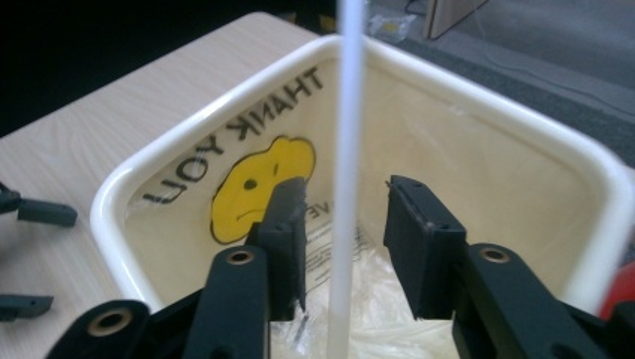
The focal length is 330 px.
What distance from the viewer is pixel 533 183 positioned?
0.14 meters

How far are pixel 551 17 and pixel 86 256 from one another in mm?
2108

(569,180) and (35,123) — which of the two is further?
(35,123)

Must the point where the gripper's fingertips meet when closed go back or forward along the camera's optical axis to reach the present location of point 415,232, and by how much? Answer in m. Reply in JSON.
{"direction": "back", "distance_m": 0.034}

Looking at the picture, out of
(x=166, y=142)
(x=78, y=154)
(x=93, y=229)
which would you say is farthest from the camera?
(x=78, y=154)

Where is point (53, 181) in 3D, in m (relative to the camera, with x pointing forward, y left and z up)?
(0.335, 0.274, -0.003)

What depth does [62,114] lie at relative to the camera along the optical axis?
40.1 cm

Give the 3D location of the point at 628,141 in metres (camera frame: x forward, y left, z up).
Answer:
(1.111, -1.068, 0.130)

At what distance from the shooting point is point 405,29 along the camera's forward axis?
163.5 centimetres

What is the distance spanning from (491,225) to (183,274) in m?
0.17

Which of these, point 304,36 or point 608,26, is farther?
point 608,26

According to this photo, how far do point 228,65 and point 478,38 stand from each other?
1.51m

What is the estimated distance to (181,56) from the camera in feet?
1.51

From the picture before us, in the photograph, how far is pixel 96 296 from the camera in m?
0.26

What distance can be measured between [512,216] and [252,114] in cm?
14.0

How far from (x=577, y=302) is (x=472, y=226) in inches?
4.16

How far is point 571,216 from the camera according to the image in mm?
128

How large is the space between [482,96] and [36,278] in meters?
0.36

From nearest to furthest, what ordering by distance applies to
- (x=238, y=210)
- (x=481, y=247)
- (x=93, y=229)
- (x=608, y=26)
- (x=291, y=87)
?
(x=481, y=247) → (x=93, y=229) → (x=291, y=87) → (x=238, y=210) → (x=608, y=26)

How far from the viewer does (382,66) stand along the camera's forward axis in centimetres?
17.2

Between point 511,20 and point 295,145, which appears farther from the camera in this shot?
point 511,20

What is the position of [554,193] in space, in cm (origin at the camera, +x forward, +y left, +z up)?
(13.4, -9.9, -0.6)

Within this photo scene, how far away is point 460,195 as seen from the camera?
179mm

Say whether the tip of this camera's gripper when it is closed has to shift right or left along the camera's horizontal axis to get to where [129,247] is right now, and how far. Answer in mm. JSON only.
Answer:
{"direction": "left", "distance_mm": 76}

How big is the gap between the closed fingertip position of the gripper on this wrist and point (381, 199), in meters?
0.13

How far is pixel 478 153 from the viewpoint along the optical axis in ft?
0.52

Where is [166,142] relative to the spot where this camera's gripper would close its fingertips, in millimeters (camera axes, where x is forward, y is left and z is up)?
(30, 75, 23)
